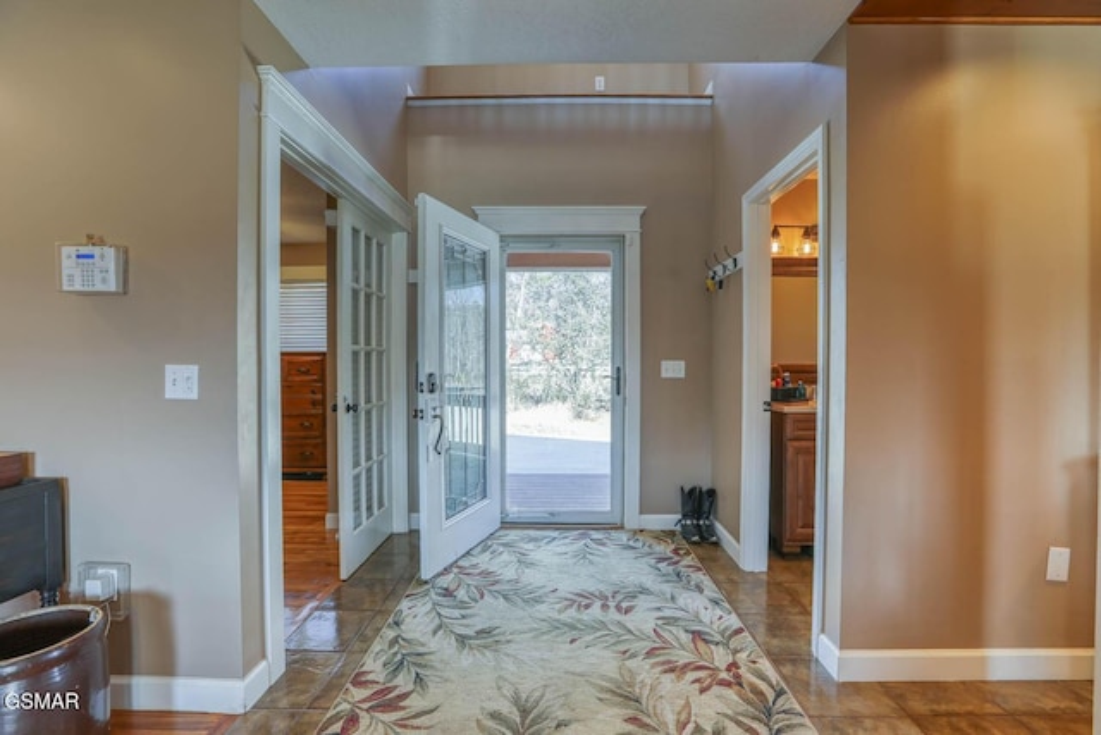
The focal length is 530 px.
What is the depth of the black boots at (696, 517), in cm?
358.6
